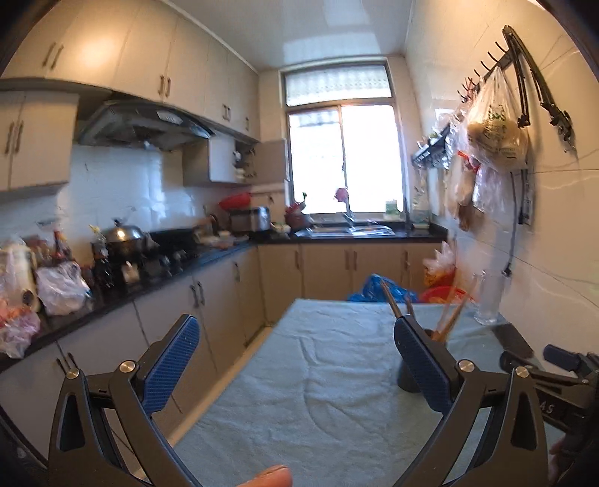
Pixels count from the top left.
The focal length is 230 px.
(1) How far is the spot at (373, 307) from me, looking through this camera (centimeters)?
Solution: around 69.1 centimeters
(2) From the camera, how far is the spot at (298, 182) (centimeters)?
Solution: around 226.8 centimeters
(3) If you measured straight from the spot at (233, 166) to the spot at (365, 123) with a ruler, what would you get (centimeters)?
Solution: around 133.8 centimeters
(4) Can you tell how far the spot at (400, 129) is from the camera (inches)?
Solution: around 70.9 inches
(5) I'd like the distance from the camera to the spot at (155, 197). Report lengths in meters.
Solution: around 1.387 meters
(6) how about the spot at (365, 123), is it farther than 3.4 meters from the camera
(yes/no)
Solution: no
